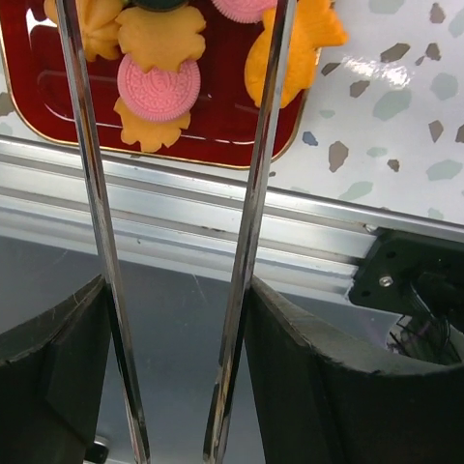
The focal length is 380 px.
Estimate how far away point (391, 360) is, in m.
0.067
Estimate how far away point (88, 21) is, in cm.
18.9
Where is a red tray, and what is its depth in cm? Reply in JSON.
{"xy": [218, 137], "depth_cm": 23.5}
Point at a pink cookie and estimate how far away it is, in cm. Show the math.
Location: (159, 96)
Edges: (118, 85), (197, 93)
Size in the image = √((197 − 118)² + (93 − 85)²) = 79 px
True size ≈ 4.2 cm
Depth = focal length × true size ÷ size in the image = 380 × 4.2 ÷ 79 = 20.2 cm
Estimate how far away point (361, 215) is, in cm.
26.1
